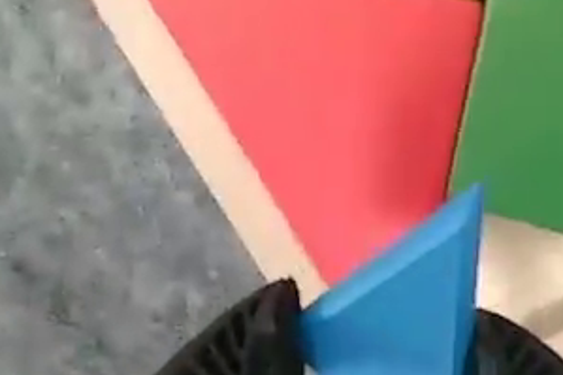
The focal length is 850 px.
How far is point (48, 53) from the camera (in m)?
0.20
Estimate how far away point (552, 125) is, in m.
0.15
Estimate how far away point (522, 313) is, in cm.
16.6
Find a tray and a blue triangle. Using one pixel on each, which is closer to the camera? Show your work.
Tray: at (196, 114), depth ≈ 18.1 cm
Blue triangle: at (403, 343), depth ≈ 12.0 cm
Compare the depths: 12.0 < 18.1
Answer: blue triangle
